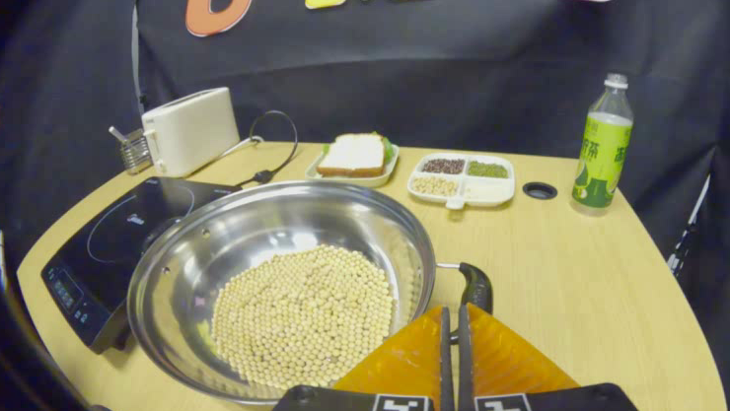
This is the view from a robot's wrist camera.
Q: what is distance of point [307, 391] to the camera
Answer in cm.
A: 7.5 cm
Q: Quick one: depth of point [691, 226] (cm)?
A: 51.9 cm
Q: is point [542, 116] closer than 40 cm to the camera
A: no
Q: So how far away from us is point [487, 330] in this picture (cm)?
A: 11.2 cm
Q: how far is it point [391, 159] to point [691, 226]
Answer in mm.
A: 844 mm
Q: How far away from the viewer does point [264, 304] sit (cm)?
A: 26.7 cm
